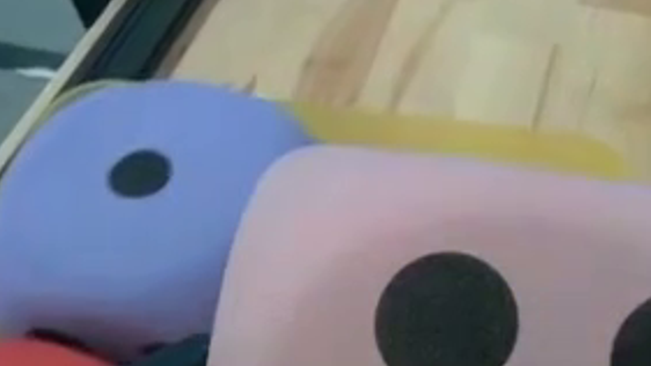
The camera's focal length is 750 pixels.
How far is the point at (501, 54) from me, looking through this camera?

The distance between the lens and the point at (501, 54) is 347 mm.

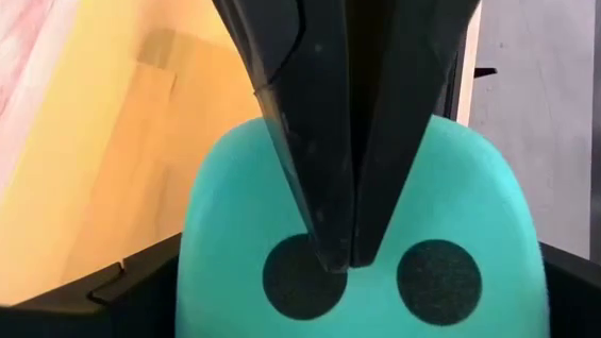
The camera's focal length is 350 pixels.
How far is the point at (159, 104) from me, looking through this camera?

The distance between the lens and the point at (159, 104) is 233 mm.

